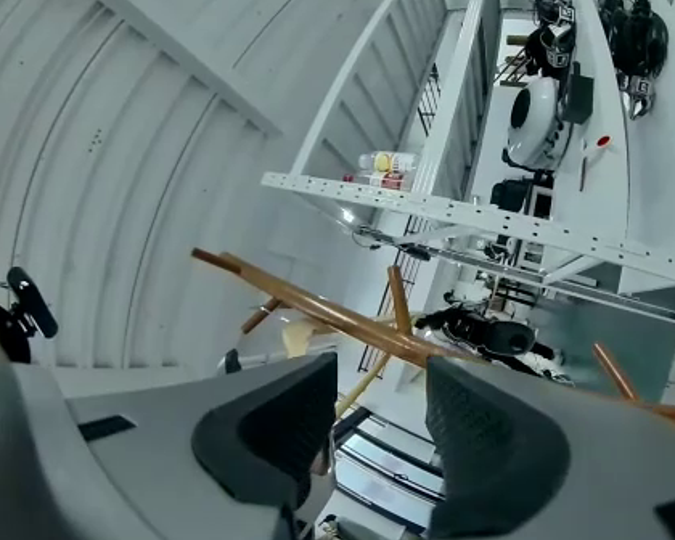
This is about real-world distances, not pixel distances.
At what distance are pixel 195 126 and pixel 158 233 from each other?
26.44 inches

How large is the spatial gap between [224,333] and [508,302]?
399.9cm

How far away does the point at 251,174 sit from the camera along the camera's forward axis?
1.69 meters

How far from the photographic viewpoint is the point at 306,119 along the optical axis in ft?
6.05

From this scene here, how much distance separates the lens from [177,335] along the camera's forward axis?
5.327 ft

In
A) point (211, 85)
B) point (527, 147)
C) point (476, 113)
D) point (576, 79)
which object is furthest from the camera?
point (211, 85)

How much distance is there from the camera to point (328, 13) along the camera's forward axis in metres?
1.47

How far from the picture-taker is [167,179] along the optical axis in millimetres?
1261

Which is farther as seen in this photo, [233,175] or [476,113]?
[233,175]

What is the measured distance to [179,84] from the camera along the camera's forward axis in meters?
1.06

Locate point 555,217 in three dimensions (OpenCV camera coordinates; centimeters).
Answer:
(82.6, -17.8, 68.6)

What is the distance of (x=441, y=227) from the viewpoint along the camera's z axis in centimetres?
68.5

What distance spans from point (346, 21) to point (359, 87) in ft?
5.96

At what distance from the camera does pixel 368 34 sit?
0.70m

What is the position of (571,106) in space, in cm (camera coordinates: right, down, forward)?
(61.1, -42.3, 36.9)

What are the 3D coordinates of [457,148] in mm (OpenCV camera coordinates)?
(414, -425, 717)

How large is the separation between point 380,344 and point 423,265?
5709 millimetres

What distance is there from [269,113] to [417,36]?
104.5 centimetres

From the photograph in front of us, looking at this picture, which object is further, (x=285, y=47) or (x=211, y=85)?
(x=285, y=47)

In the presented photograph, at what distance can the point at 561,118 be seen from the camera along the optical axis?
44.4 centimetres

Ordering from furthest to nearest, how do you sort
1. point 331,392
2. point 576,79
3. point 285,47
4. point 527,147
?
point 285,47, point 527,147, point 576,79, point 331,392

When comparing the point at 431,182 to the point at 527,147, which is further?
the point at 527,147

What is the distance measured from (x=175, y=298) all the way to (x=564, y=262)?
2.03 m
